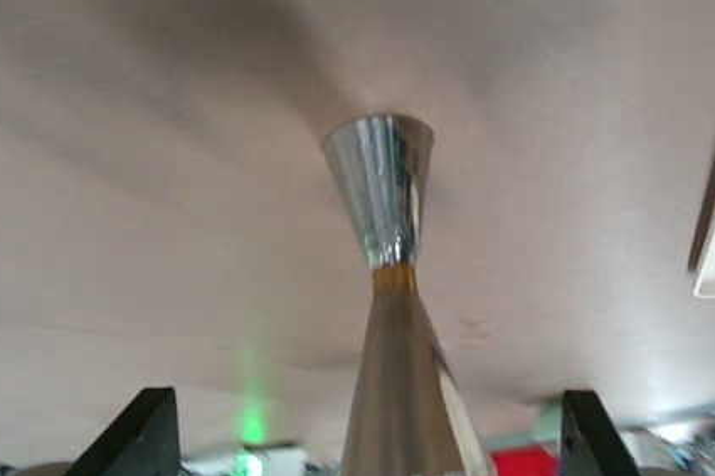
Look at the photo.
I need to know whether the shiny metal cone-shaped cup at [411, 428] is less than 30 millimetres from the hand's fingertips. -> Yes
